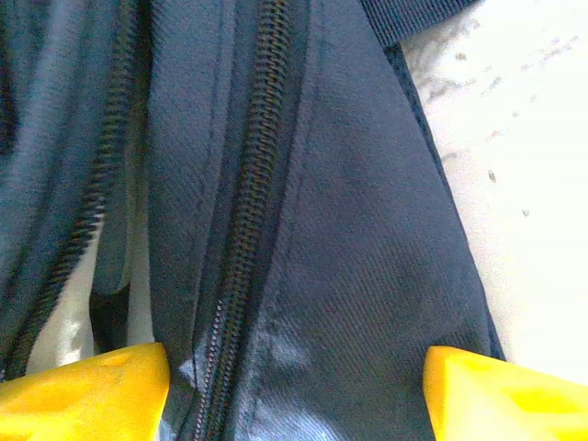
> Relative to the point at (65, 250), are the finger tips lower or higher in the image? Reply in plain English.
In the image, the finger tips appear lower than the point at (65, 250).
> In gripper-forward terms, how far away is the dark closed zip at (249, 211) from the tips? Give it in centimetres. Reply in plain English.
Only counting the approach direction, the dark closed zip at (249, 211) is forward of the fingertip plane by 1.3 cm.
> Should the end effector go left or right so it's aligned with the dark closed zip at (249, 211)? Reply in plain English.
In the photo, the dark closed zip at (249, 211) is found to the left of the gripper.
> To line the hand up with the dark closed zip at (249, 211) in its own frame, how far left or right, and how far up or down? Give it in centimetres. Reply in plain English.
Aligning the claw with the dark closed zip at (249, 211) in gripper coordinates takes 1.2 cm left and 3.7 cm up.
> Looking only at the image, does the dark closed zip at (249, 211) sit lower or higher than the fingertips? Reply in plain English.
In the image, the dark closed zip at (249, 211) appears higher than the fingertips.
